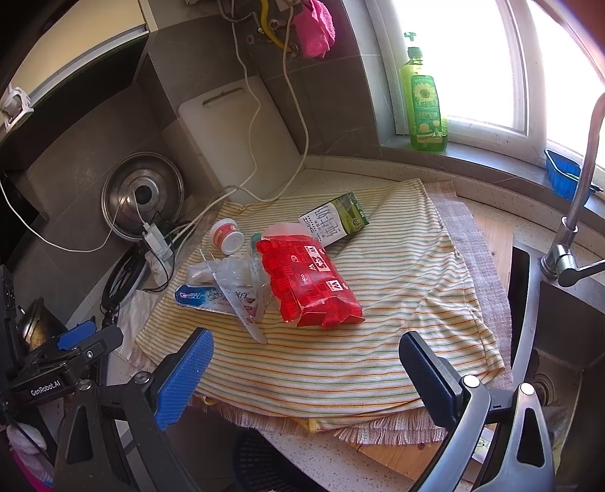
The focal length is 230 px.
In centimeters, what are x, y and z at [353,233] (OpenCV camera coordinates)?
(8.9, -5.2, 42.2)

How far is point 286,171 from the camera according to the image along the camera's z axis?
68.7 centimetres

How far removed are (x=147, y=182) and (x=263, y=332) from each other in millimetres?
650

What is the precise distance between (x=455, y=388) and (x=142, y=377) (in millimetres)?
116

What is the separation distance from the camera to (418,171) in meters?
0.475

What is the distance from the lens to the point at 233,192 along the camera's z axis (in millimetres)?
539

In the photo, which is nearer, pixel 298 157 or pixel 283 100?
pixel 283 100

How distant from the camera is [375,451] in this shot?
0.568 ft

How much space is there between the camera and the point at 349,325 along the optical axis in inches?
11.14

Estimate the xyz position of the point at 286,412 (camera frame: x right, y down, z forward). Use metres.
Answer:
(-0.022, 0.175, 0.230)

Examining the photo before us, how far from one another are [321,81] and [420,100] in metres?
0.255

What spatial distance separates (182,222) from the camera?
2.273 feet

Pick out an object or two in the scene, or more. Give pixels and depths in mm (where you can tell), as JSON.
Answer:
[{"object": "toothpaste tube", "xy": [200, 297], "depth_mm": 349}, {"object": "sink", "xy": [559, 341]}, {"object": "small white jar", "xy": [227, 235], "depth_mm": 447}, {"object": "tap", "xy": [578, 197]}, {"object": "red wrapper", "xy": [310, 280], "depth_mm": 282}, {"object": "dark mesh bin", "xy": [261, 462]}]

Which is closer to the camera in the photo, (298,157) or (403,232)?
(403,232)

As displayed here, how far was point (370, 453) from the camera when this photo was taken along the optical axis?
0.569 ft

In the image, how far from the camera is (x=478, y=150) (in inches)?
15.75

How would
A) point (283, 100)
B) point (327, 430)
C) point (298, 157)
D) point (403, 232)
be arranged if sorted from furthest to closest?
point (298, 157) → point (283, 100) → point (403, 232) → point (327, 430)

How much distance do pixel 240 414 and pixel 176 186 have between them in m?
0.743
